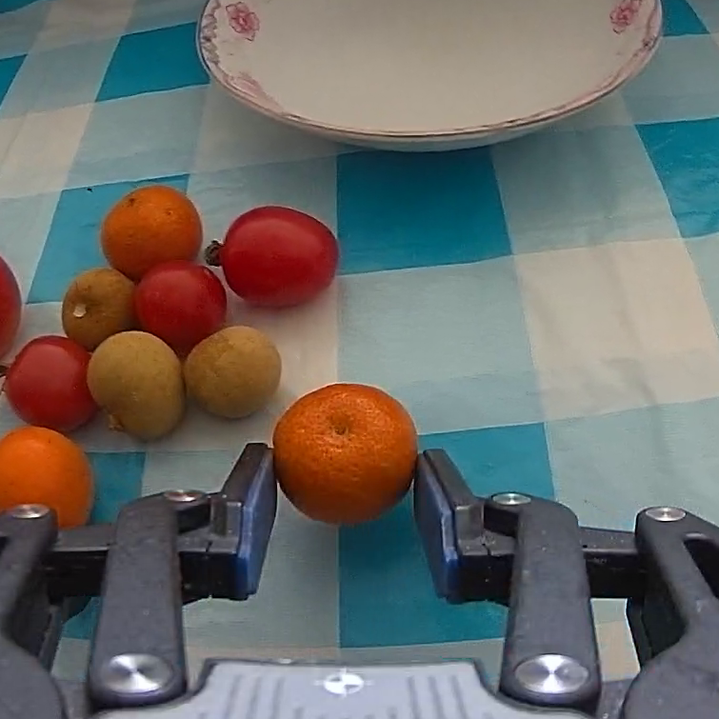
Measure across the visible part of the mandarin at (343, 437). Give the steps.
Real size ~ 2.8 cm
Opposite edges: (337, 383), (355, 524)
Apparent size = sqrt((355 - 337)**2 + (524 - 383)**2) = 142 px
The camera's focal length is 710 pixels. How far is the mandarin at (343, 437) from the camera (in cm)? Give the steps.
Depth = focal length * real size / apparent size = 710 * 2.8 / 142 = 14.0 cm
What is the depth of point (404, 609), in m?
0.160
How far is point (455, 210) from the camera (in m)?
0.232
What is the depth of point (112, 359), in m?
0.188
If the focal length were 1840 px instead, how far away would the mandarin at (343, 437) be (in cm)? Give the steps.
Depth = focal length * real size / apparent size = 1840 * 2.8 / 142 = 36.3 cm
